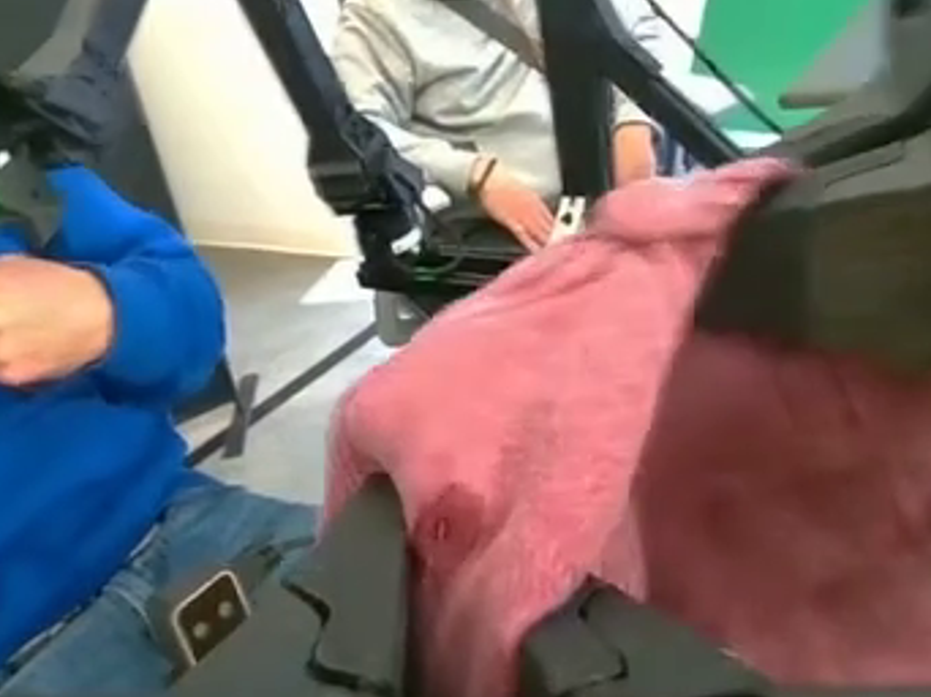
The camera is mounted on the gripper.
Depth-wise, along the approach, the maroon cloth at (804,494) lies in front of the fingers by forty-five millimetres.
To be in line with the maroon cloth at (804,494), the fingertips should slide seventy-four millimetres right.
